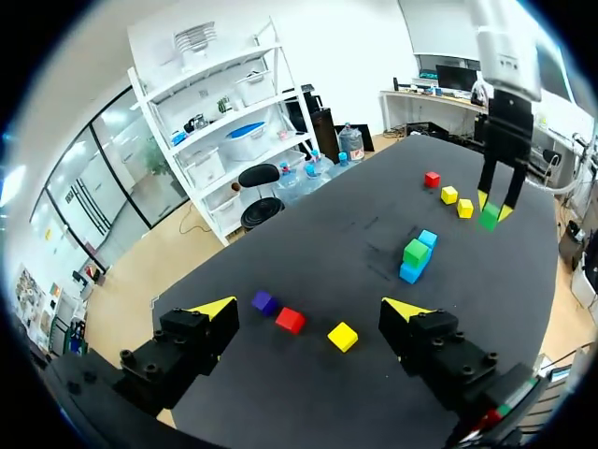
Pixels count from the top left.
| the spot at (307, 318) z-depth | 0.296 m |
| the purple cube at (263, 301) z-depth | 0.307 m |
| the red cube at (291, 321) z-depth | 0.269 m |
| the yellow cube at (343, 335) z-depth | 0.235 m |
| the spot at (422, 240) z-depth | 0.305 m |
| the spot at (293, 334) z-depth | 0.281 m |
